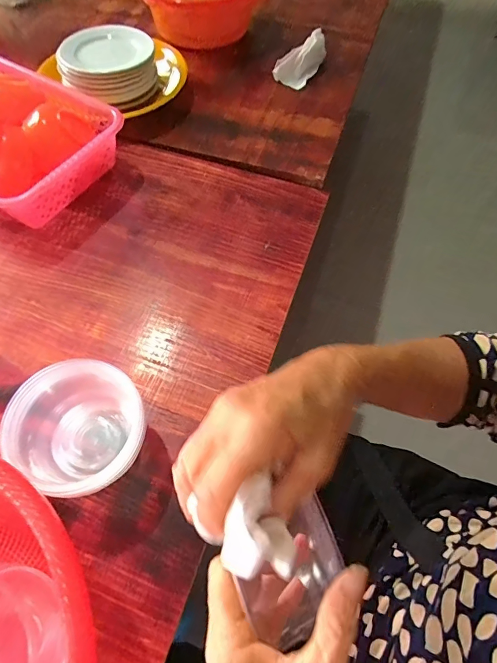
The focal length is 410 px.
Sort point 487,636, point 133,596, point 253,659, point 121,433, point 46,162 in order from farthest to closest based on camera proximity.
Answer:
point 46,162, point 121,433, point 133,596, point 487,636, point 253,659

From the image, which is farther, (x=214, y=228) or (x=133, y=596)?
(x=214, y=228)

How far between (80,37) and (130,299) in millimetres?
430

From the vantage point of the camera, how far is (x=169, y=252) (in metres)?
0.536

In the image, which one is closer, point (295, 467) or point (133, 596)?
point (295, 467)

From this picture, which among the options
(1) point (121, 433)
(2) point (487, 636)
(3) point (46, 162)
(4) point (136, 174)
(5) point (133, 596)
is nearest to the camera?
(2) point (487, 636)

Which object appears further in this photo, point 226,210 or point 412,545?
point 226,210

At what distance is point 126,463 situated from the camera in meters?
0.360

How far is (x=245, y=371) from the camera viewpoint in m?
0.460

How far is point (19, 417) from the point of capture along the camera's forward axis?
34.9 centimetres

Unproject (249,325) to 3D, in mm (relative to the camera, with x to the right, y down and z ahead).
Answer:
(2, -7, 487)

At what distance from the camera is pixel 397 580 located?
0.371 metres

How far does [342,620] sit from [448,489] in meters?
0.298

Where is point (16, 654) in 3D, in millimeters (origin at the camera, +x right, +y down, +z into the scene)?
(-170, 236, 299)

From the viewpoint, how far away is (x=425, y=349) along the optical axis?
30.5 cm

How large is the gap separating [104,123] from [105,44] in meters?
0.144

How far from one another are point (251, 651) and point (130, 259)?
1.447 ft

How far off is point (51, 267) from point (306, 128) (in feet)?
1.458

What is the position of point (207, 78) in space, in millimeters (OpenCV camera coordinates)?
(-72, -440, 709)

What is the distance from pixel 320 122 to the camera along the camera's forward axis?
654mm

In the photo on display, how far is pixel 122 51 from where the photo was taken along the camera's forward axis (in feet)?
2.102

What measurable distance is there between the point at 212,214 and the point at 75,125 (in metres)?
0.215

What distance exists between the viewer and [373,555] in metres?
0.396
